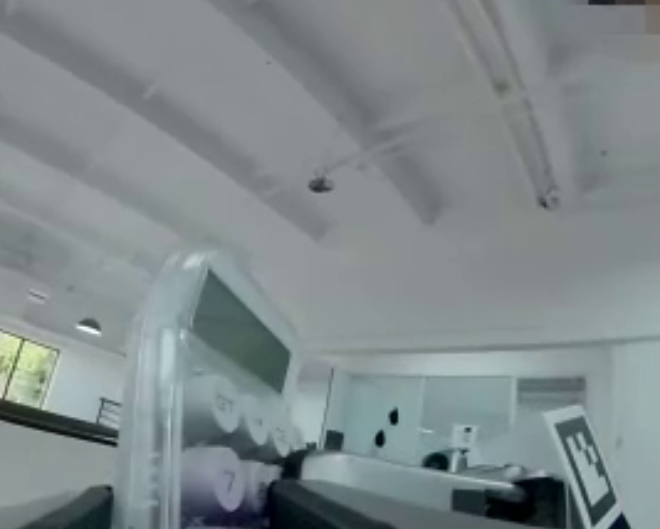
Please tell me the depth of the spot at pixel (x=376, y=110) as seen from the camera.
10.0 ft
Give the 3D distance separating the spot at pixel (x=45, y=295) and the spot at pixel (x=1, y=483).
19.5 ft
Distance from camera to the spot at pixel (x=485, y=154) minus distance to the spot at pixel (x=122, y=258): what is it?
-5.8 ft
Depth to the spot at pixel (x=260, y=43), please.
7.6 ft
